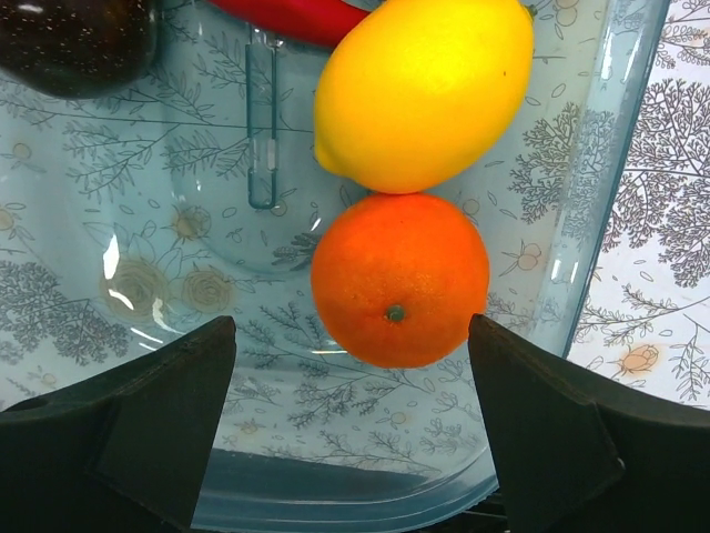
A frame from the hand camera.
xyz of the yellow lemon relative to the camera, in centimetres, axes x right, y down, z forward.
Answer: (2.2, -6.0, 14.1)
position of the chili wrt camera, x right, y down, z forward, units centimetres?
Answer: (-1.4, -9.4, 16.4)
